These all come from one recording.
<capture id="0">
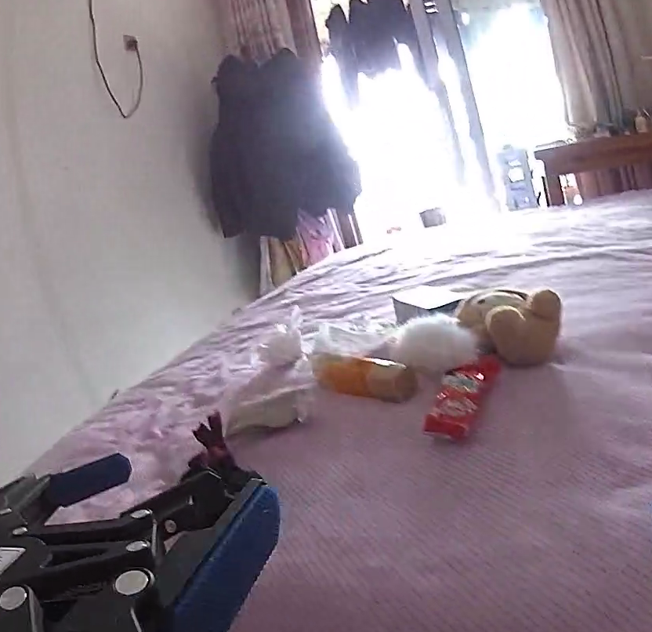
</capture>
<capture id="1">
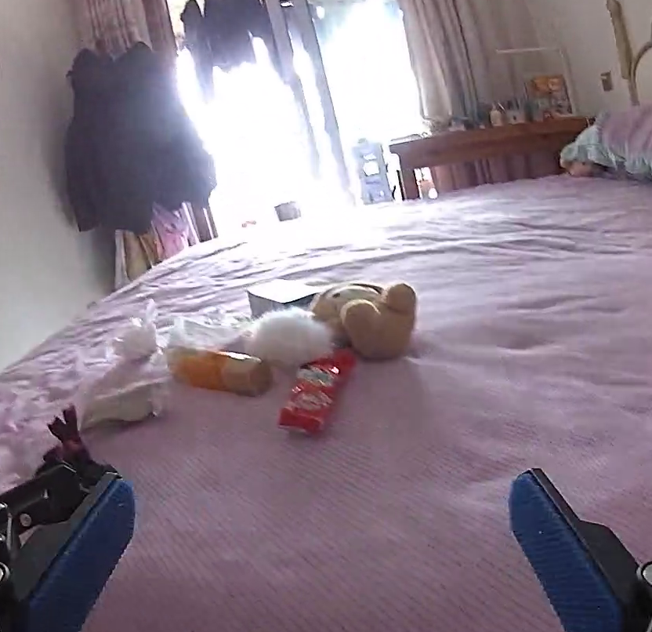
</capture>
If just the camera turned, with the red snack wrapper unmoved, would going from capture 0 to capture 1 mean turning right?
yes
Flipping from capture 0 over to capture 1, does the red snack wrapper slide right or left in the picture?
left
